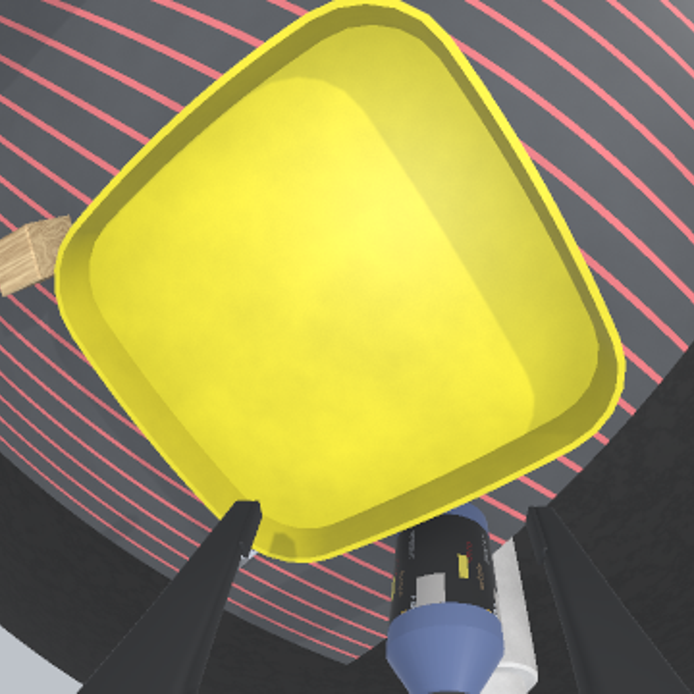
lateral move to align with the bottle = right by 0.9 inches
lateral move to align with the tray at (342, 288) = left by 1.0 inches
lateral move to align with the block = left by 7.6 inches
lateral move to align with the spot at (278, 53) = left by 2.0 inches
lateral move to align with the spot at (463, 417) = right by 1.4 inches
